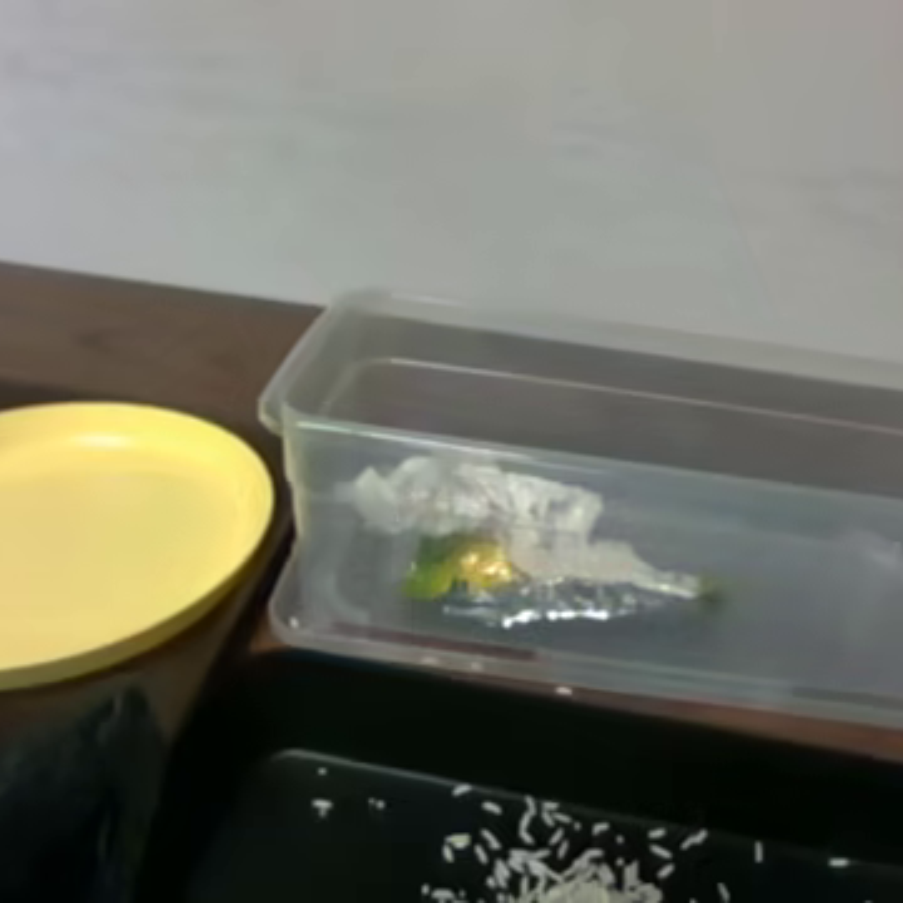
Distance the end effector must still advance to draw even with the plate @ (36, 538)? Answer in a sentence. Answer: To be level with the plate @ (36, 538), the gripper must still advance 9.1 inches.
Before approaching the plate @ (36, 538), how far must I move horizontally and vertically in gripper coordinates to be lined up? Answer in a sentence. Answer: To line the gripper up with the plate @ (36, 538) in its own frame, it should move 8.8 inches left and 4.4 inches down.
